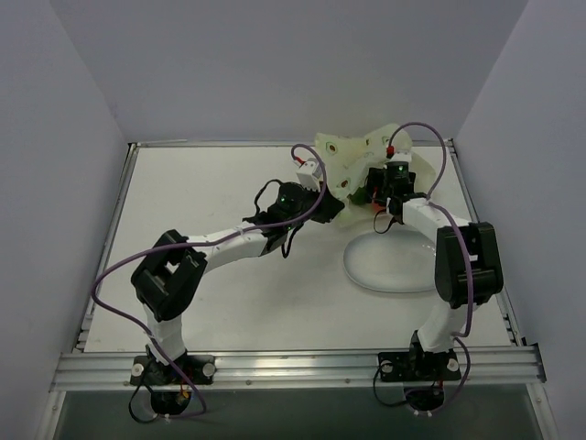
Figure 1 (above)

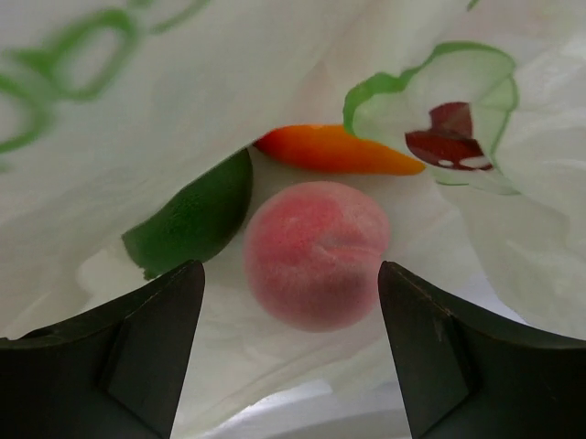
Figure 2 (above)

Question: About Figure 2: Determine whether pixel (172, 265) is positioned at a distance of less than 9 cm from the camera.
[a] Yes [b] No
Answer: b

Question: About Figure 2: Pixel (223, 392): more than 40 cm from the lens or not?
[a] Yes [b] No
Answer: b

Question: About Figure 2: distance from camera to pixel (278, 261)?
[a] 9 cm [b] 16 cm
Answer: b

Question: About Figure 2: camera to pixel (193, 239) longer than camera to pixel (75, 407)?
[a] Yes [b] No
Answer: a

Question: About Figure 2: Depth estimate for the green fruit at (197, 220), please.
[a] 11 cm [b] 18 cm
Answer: b

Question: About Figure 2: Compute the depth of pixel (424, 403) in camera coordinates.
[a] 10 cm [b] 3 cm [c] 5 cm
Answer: a

